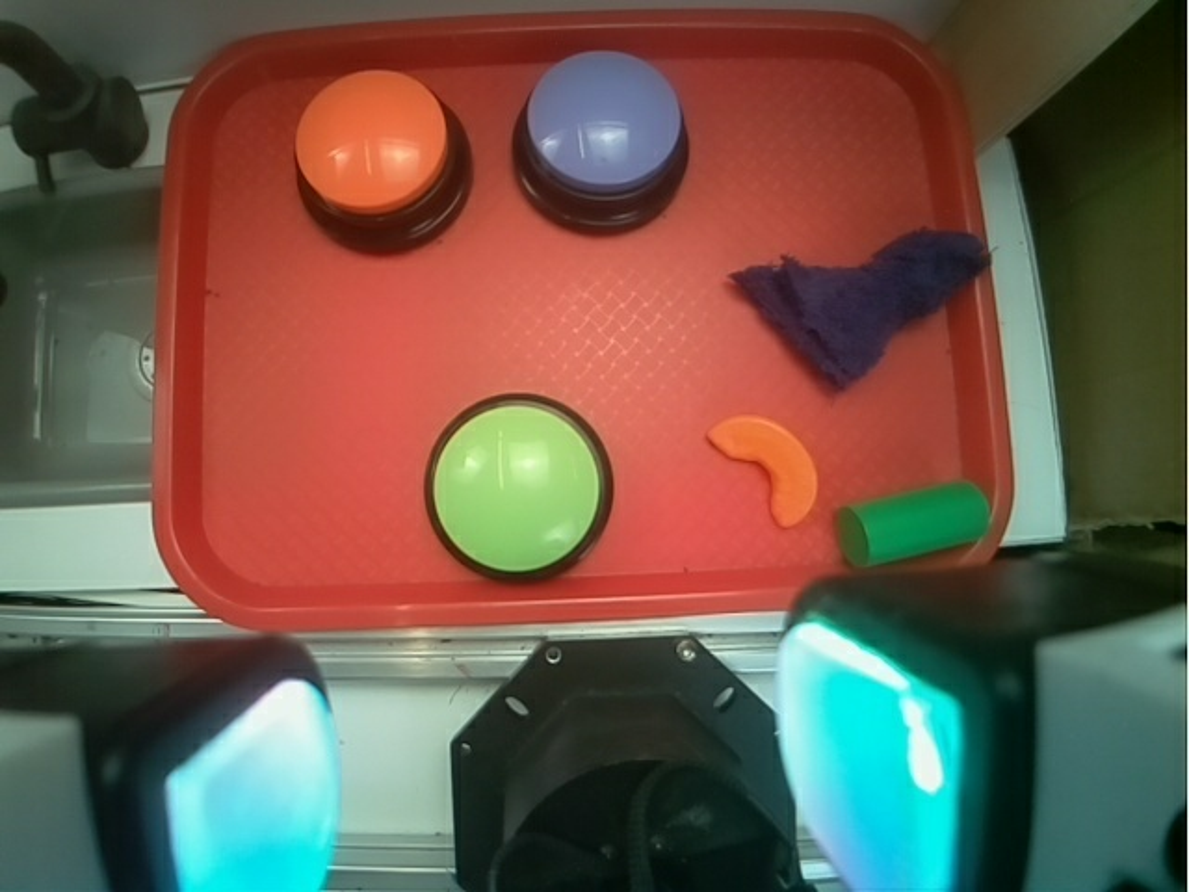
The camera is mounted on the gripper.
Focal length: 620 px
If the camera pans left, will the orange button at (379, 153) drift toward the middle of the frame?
yes

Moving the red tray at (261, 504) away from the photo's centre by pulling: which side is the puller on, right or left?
left

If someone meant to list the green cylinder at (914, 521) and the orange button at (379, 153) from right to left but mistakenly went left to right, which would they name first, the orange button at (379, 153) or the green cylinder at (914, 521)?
the orange button

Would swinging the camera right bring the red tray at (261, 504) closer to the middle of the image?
no

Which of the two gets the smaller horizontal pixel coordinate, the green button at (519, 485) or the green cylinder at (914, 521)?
the green button

